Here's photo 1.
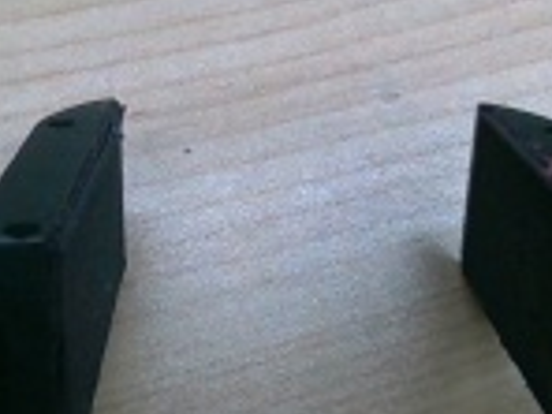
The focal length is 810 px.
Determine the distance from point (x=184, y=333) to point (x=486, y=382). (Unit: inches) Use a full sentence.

In the real scene, point (x=184, y=333) and point (x=486, y=382) are separated by 1.5 inches, point to point.

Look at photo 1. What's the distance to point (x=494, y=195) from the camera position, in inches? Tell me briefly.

The range from the camera to point (x=494, y=195) is 3.5 inches.

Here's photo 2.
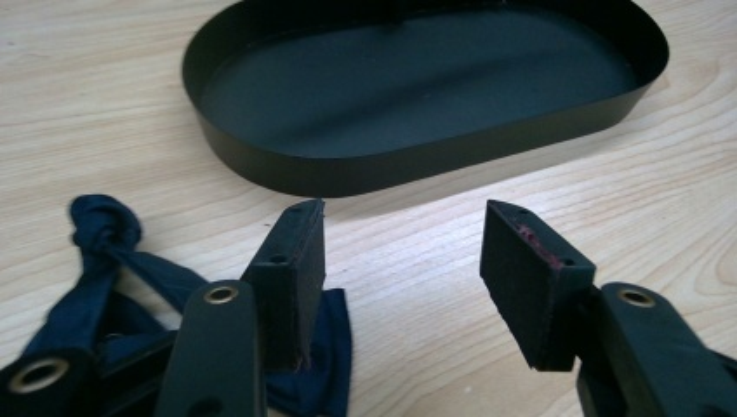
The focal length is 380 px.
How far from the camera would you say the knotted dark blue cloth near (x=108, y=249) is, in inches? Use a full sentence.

Relative to the camera, the knotted dark blue cloth near (x=108, y=249) sits at a depth of 5.2 inches.

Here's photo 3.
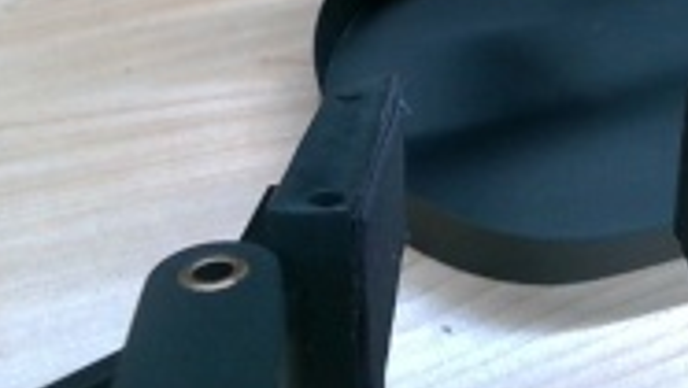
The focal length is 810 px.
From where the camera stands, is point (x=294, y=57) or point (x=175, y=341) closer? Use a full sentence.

Of point (x=294, y=57) and point (x=175, y=341), nearest the camera position is point (x=175, y=341).

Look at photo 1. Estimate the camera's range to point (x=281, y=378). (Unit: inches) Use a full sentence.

Relative to the camera, point (x=281, y=378) sits at a depth of 4.1 inches.

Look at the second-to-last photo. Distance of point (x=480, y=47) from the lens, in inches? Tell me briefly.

From the lens, point (x=480, y=47) is about 10.6 inches away.

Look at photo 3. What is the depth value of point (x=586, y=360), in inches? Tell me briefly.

The depth at point (x=586, y=360) is 9.2 inches.

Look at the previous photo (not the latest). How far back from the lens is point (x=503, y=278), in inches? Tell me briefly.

From the lens, point (x=503, y=278) is about 3.6 inches away.

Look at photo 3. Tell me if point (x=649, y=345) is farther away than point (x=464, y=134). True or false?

false

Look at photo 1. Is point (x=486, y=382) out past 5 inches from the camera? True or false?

false

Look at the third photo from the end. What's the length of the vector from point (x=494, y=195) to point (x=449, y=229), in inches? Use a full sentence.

The actual distance between point (x=494, y=195) and point (x=449, y=229) is close to 1.0 inches.

